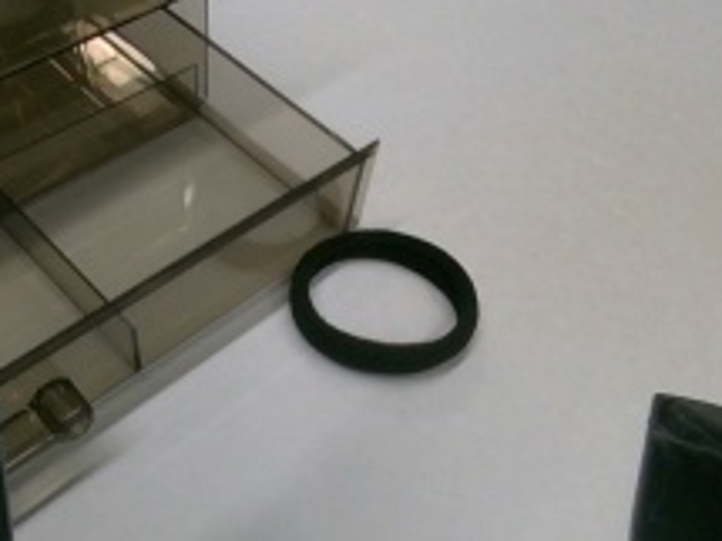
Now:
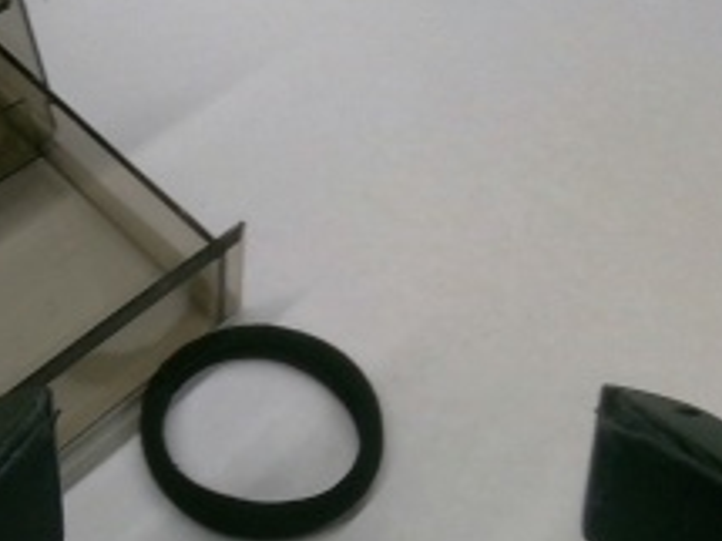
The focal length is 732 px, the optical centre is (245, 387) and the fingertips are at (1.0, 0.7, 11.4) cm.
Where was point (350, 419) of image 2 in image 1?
[449, 301]
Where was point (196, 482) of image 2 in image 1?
[334, 332]
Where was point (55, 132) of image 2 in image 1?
[207, 98]
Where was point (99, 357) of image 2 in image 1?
[247, 246]
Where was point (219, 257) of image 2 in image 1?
[359, 164]
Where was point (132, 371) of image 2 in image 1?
[283, 259]
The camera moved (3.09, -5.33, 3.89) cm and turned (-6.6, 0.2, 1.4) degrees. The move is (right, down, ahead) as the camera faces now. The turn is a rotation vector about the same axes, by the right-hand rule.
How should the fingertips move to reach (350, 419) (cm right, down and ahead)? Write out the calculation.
Match in image 1: (449, 301)
Lens distortion: small
Corrected for the turn = (449, 301) rotated by (6.6, -0.2, -1.4) degrees = (447, 209)
Parallax in y = 209 - 419 = -210 px
Pixels from centre = 209 - 387 = -178 px
Depth = (focal length * move down - pixels from centre * move ahead) / parallax = (732 * (-5.33) - (-178) * 3.89) / (-210) = (-3901.56 - (-692.42)) / (-210) = -3209.14 / (-210) = 15.3 cm
Right of the camera = (x - centre x) * depth / focal length = (350 - 245) * 15.3 / 732 = 2.2 cm
Down from the camera = (y - centre y) * depth / focal length = (419 - 387) * 15.3 / 732 = 0.7 cm
Offset = (right, down, depth) - fingertips = (2.2, 0.7, 15.3) - (1.0, 0.7, 11.4) = (1.2, 0.0, 3.9) cm
Between the fingers? no
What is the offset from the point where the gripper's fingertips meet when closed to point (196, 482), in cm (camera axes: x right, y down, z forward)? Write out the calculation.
Match in image 1: (334, 332)
Lens distortion: small
Corrected for the turn = (334, 332) rotated by (6.6, -0.2, -1.4) degrees = (330, 244)
Parallax in y = 244 - 482 = -238 px
Pixels from centre = 244 - 387 = -143 px
Depth = (focal length * move down - pixels from centre * move ahead) / parallax = (732 * (-5.33) - (-143) * 3.89) / (-238) = (-3901.56 - (-556.27)) / (-238) = -3345.29 / (-238) = 14.1 cm
Right of the camera = (x - centre x) * depth / focal length = (196 - 245) * 14.1 / 732 = -0.9 cm
Down from the camera = (y - centre y) * depth / focal length = (482 - 387) * 14.1 / 732 = 1.8 cm
Offset = (right, down, depth) - fingertips = (-0.9, 1.8, 14.1) - (1.0, 0.7, 11.4) = (-1.9, 1.1, 2.7) cm
Between the fingers? no
